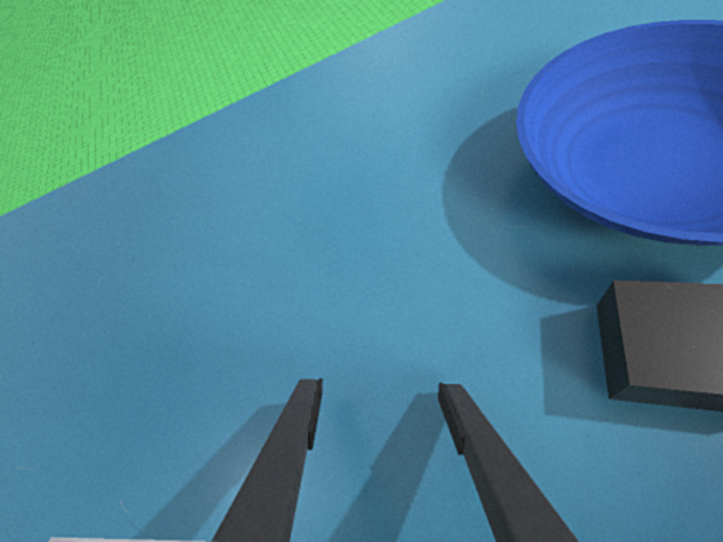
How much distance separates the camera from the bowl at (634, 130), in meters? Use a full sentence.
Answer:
The estimated depth of the bowl at (634, 130) from the camera is 0.169 meters.
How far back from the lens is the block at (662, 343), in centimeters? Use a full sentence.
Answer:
Relative to the camera, the block at (662, 343) sits at a depth of 11.2 centimeters.
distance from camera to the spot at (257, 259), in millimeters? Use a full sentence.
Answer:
The estimated depth of the spot at (257, 259) from the camera is 189 millimeters.
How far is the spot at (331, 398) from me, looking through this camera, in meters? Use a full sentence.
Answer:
The spot at (331, 398) lies at roughly 0.146 meters from the camera.
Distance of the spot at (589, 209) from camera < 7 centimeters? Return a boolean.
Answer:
False
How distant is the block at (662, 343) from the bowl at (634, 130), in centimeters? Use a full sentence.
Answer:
A string stretched from the bowl at (634, 130) to the block at (662, 343) would measure 10.7 centimeters.
